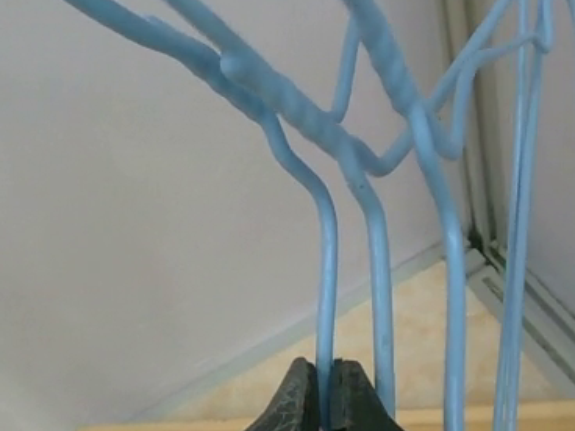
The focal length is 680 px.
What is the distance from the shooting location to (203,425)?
1.987 ft

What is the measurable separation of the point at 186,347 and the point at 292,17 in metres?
0.34

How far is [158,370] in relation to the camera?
2.290 ft

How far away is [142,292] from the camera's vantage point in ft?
2.09

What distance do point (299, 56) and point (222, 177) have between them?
0.12 metres

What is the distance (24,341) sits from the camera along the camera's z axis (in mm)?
618

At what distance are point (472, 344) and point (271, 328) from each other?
0.21 m

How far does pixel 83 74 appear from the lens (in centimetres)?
50.3

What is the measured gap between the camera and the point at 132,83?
0.52 m

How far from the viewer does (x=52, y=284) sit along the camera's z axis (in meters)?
0.59

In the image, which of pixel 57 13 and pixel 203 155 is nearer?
pixel 57 13

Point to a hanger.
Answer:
(325, 274)

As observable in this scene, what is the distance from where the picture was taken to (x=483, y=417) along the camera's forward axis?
0.54 metres

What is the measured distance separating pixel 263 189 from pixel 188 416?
25.1cm

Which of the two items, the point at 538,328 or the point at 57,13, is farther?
the point at 538,328

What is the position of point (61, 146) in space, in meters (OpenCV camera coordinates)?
(-0.167, -0.051, 0.527)

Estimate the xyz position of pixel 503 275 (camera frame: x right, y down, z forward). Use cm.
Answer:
(23.0, 6.4, 69.7)

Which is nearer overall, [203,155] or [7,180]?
[7,180]
